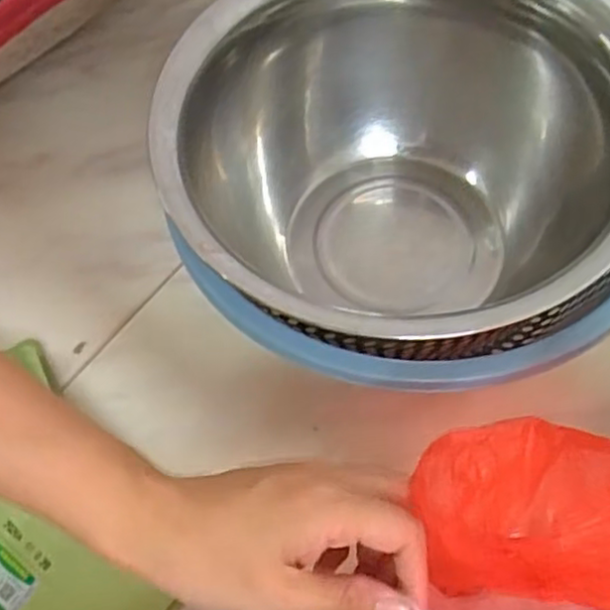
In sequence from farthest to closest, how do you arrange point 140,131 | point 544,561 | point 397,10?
1. point 140,131
2. point 397,10
3. point 544,561

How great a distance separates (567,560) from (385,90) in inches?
15.28

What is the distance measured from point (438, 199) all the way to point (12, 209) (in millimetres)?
340

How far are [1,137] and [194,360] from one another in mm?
272

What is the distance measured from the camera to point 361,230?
1.773 ft

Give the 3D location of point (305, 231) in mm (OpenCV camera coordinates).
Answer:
(0, -57, 535)

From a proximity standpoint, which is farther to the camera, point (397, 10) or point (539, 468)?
point (397, 10)

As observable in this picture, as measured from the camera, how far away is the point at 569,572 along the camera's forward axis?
8.81 inches

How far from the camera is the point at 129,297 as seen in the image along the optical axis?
1.739ft

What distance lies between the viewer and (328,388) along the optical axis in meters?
0.473

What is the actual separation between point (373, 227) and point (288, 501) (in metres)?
0.302

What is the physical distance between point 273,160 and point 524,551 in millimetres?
372

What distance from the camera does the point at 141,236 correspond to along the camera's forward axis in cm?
54.8

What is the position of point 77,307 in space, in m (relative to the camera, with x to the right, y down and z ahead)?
(-0.170, 0.002, 0.525)

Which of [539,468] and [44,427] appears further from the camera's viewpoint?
[539,468]

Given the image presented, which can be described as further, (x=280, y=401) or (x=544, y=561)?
(x=280, y=401)

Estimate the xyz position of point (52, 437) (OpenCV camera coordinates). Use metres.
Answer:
(-0.100, 0.053, 0.280)

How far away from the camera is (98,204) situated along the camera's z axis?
0.568 metres

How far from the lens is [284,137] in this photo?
1.752 feet

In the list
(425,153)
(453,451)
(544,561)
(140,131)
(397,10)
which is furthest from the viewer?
(140,131)

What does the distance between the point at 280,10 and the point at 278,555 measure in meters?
0.361

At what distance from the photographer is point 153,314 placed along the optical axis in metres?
0.522

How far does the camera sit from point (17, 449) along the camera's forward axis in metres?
0.273
